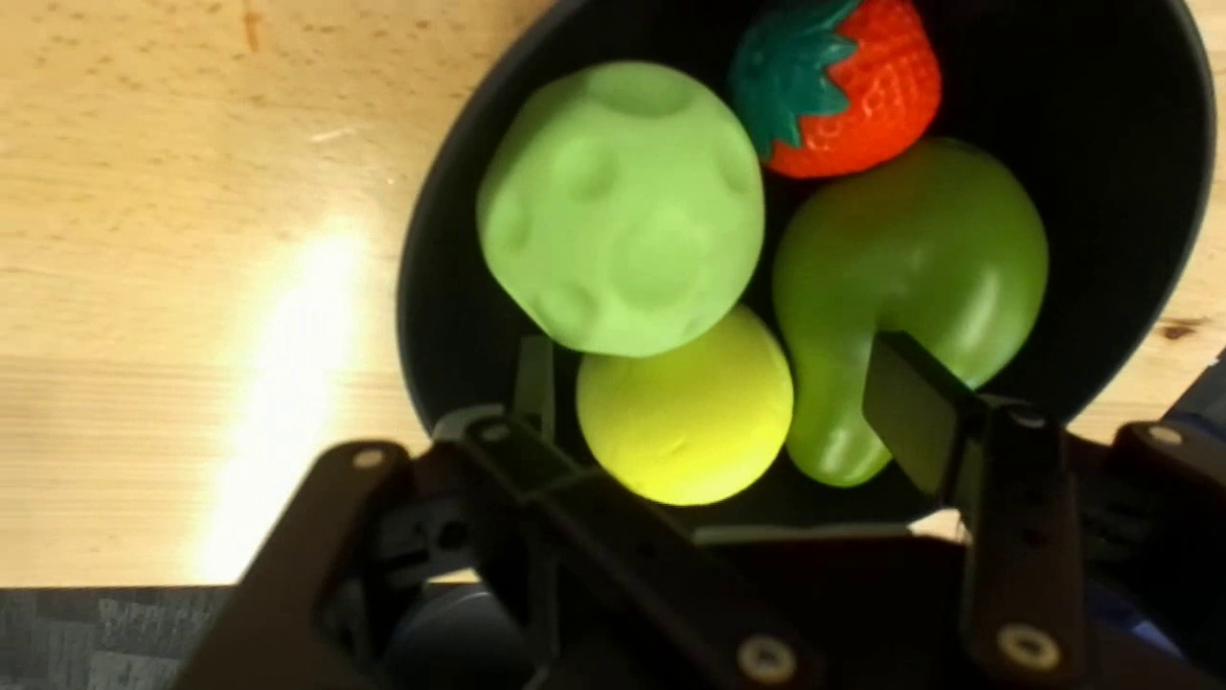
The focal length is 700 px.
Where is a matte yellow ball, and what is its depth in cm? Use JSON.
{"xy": [685, 417], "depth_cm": 16.5}
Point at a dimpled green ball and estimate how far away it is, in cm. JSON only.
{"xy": [623, 205], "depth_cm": 13.0}
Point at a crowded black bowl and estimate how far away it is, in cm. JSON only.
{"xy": [1101, 115], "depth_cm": 15.8}
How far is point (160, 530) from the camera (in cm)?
27.0
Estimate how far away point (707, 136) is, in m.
0.134
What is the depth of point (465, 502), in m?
0.113
